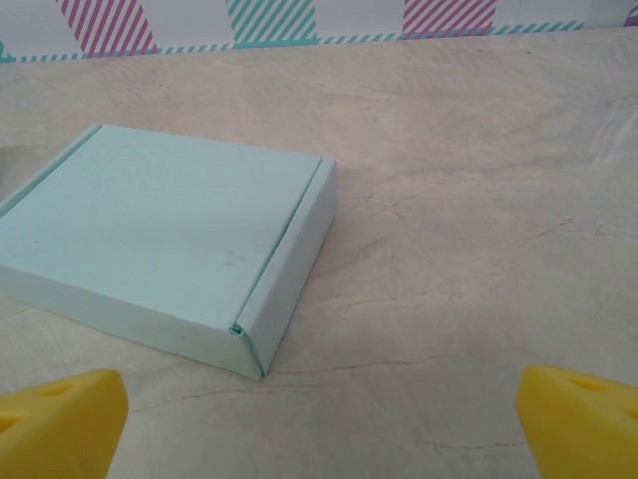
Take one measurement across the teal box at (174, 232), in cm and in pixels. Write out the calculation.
Physical size ≈ 15.4 cm
Endpoints: (24, 186), (307, 273)
Apparent size = √((307 − 24)² + (273 − 186)²) = 296 px
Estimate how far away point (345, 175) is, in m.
0.25
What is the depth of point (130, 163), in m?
0.21
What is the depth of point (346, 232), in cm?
21.8
